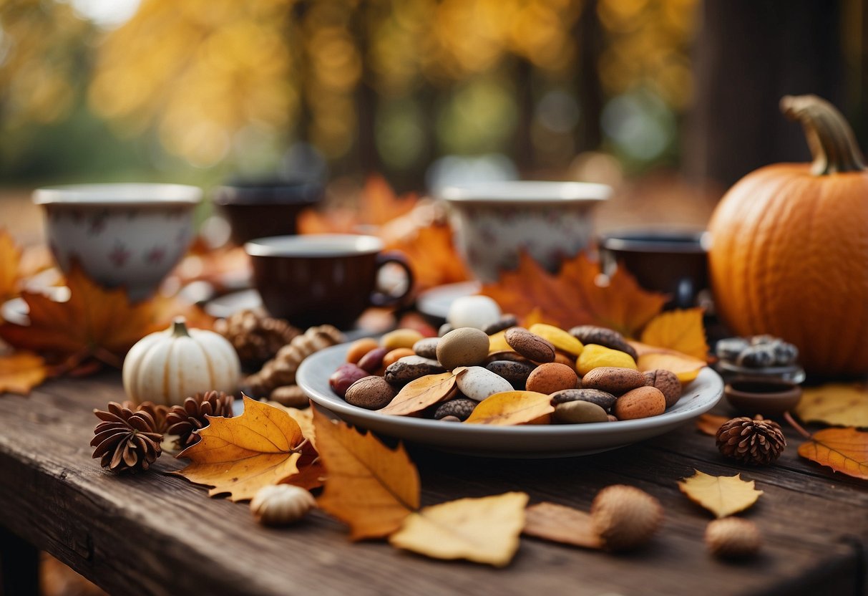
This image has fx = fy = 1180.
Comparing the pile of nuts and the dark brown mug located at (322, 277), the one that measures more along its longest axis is the pile of nuts.
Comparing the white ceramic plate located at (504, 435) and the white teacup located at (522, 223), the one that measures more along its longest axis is the white ceramic plate.
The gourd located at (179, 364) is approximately 0.06 m in width.
